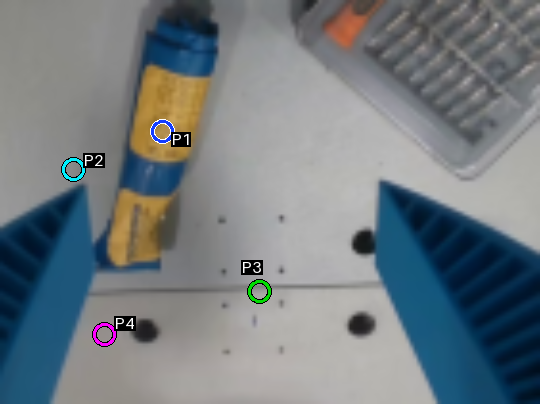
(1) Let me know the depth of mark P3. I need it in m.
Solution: 0.46 meters
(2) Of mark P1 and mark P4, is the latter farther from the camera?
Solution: yes
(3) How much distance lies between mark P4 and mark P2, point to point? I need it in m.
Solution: 0.12 meters
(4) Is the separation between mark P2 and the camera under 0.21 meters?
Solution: no
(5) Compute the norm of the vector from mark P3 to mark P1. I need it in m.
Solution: 0.14 meters
